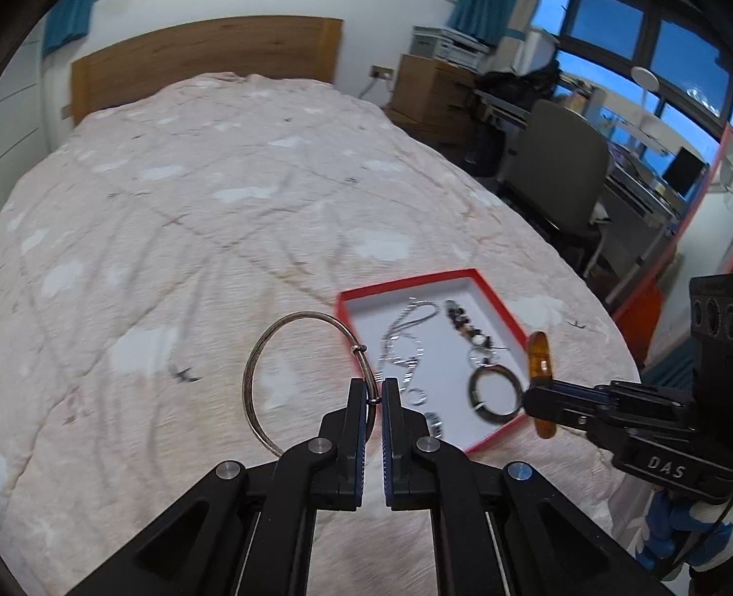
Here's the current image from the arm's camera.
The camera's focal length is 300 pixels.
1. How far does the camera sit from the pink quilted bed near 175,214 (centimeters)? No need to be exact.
42 cm
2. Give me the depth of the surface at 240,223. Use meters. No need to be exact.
0.42 m
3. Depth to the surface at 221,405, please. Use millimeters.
242 mm
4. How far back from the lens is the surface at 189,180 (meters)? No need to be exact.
0.50 m
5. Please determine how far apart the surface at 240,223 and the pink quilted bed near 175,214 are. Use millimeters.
135 mm
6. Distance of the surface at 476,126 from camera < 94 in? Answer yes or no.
yes
